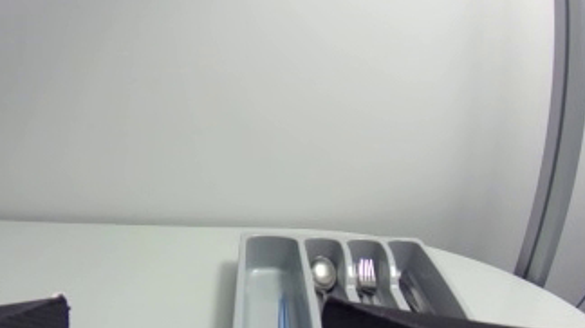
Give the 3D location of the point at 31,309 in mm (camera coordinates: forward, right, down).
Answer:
(72, -56, 32)

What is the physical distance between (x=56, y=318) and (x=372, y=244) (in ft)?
1.85

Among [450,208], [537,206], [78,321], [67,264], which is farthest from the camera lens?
[450,208]

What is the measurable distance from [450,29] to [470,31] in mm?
49

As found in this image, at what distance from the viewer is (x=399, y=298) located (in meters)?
0.52

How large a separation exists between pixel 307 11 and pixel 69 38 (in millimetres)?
427

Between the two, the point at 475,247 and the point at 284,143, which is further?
the point at 475,247

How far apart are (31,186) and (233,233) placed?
0.41 m

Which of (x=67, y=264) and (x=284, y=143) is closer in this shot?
(x=67, y=264)

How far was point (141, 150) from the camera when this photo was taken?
711 mm

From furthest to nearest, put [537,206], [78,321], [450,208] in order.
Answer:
1. [450,208]
2. [537,206]
3. [78,321]

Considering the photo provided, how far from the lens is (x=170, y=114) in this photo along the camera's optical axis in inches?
27.71

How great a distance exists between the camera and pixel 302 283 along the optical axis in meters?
0.50

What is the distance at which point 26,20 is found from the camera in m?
0.61

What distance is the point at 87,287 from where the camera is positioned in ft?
1.65

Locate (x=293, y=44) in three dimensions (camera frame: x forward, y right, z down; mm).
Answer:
(708, 8, -212)

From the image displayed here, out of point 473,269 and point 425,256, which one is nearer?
point 425,256

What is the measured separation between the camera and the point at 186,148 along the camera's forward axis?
0.72 meters

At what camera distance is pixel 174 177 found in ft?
2.41

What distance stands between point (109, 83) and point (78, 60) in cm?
7.4

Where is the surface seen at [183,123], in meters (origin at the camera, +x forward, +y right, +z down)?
(0.713, -0.192, -0.074)

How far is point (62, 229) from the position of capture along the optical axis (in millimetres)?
671

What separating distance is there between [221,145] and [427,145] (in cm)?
40.8
